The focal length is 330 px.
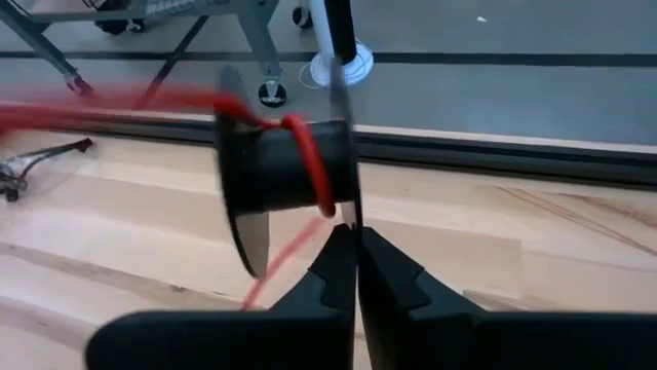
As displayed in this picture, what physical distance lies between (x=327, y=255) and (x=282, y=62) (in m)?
1.67

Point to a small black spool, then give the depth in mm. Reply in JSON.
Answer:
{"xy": [287, 169], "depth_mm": 109}

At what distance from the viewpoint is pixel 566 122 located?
119.2 cm

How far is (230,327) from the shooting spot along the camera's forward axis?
0.110 ft

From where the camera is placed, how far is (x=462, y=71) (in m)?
1.41

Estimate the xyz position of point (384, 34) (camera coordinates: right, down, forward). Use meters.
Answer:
(0.283, -0.727, 1.630)

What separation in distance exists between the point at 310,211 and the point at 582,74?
1492 mm

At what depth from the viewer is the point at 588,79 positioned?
1269 mm

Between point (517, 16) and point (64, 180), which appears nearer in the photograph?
point (64, 180)

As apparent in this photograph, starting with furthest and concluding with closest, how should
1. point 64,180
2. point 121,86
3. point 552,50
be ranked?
point 121,86
point 552,50
point 64,180

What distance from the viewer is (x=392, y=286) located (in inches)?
2.62

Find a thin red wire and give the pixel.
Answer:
[307, 163]

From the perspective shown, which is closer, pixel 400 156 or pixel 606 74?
pixel 400 156

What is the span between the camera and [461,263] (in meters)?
0.24

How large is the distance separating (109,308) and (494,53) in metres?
1.61

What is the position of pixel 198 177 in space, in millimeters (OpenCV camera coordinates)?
(-129, -5, 334)

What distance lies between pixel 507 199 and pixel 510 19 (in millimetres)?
1647

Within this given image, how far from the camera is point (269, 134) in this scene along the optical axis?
0.12 m

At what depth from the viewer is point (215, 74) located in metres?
1.69
